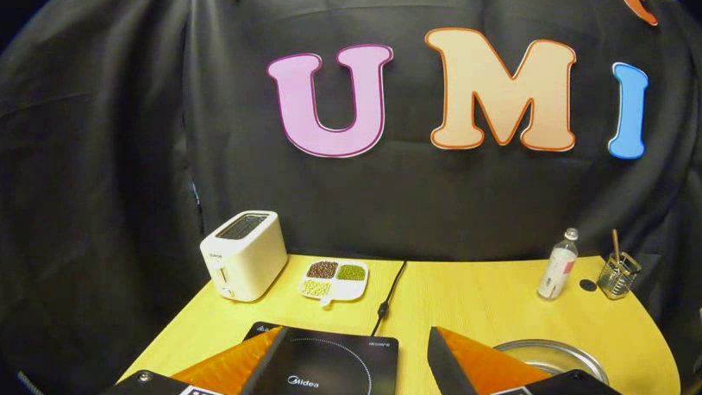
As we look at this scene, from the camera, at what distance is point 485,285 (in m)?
0.568

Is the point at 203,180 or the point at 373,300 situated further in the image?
the point at 203,180

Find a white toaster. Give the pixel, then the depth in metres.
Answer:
(242, 254), 0.517 metres

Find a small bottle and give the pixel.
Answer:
(560, 274)

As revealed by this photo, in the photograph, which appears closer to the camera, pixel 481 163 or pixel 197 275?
pixel 481 163

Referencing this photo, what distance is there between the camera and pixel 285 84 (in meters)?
0.587

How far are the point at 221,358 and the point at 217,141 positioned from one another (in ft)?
2.313

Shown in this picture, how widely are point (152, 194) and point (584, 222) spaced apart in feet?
3.968

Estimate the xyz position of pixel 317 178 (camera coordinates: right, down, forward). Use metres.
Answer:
(-0.079, -0.051, 0.654)

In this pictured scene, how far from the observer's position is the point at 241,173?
0.699 metres

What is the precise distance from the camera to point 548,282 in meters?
0.463

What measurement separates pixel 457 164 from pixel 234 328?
0.625 metres

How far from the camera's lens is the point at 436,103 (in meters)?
0.536

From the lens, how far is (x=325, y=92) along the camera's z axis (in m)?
0.580

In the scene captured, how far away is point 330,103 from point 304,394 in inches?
24.64

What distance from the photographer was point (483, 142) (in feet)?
1.797

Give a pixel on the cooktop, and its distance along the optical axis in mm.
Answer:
(334, 388), 298 mm

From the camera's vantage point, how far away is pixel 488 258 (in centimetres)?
64.8

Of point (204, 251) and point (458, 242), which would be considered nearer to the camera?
point (204, 251)

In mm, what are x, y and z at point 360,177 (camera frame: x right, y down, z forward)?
(21, -53, 629)

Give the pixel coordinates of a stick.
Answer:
[616, 244]
